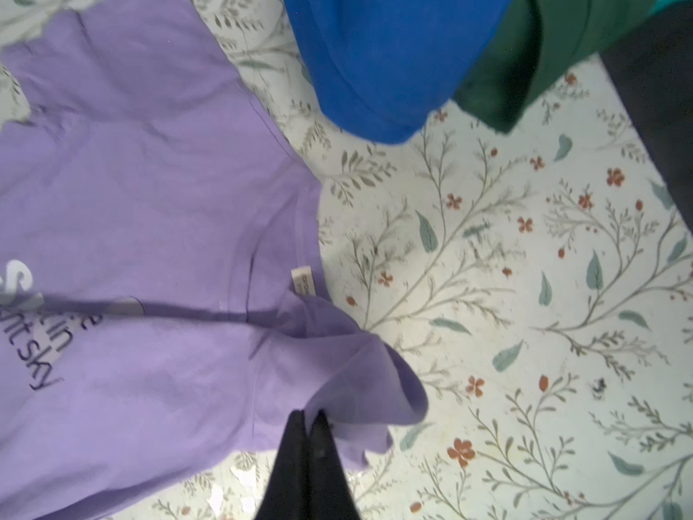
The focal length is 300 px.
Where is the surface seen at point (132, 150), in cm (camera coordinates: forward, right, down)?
(23.8, -18.5, -8.9)

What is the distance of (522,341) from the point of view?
0.856 feet

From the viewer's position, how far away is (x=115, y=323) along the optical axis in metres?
0.21

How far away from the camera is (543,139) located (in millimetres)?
291

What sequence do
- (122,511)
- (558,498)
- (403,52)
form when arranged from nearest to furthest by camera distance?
(403,52) → (122,511) → (558,498)

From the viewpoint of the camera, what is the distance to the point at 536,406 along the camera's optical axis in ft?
0.84

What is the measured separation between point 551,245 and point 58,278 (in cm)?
40.6

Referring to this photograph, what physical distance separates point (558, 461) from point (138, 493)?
12.32 inches

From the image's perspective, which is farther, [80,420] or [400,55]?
[80,420]

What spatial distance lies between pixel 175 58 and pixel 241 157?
109mm

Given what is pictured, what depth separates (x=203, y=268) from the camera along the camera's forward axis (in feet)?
0.77

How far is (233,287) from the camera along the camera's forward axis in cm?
23.4

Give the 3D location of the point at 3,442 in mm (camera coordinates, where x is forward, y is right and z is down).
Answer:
(194, -253, 127)

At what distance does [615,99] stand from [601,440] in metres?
0.27

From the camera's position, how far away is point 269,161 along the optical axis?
0.832 feet

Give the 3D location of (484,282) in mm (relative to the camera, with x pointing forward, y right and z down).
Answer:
(264, 111, 17)

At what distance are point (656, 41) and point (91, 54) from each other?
0.52 metres

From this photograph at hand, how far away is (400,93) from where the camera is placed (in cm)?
18.1

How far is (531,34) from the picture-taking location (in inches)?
6.36

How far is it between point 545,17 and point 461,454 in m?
0.26

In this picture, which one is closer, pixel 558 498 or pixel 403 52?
pixel 403 52

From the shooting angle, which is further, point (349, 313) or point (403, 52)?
point (349, 313)

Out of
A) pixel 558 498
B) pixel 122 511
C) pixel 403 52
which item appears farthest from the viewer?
pixel 558 498
